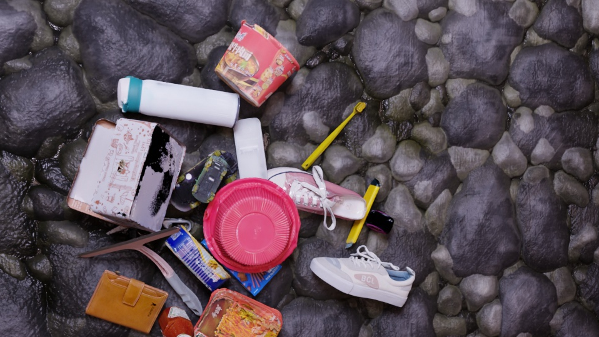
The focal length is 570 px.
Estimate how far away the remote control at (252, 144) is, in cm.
113.6
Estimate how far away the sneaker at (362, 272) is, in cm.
121.5
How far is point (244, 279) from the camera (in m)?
1.156
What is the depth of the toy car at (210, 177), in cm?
108.5
